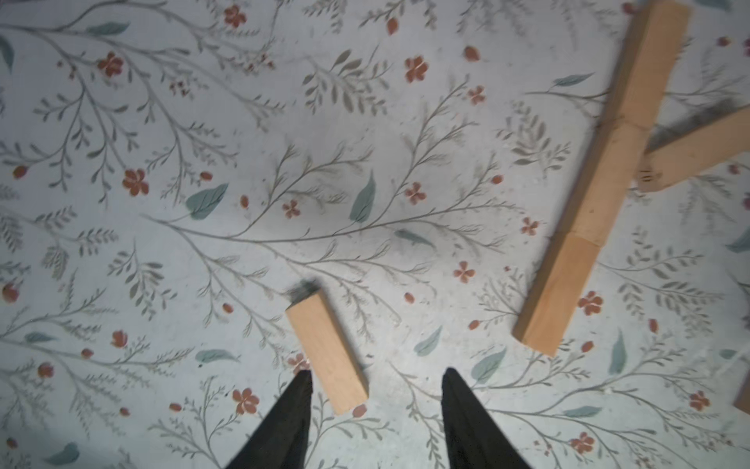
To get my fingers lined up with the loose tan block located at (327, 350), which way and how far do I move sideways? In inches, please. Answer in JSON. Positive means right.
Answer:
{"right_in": -1.2}
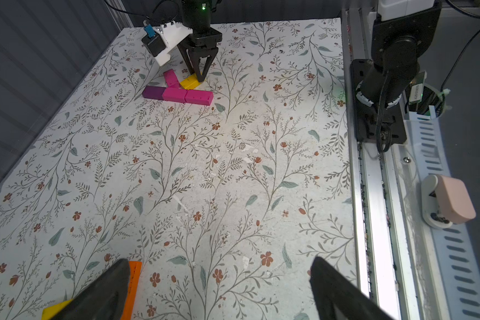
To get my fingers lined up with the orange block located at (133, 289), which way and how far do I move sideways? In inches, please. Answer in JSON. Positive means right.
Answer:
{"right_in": -4.9}
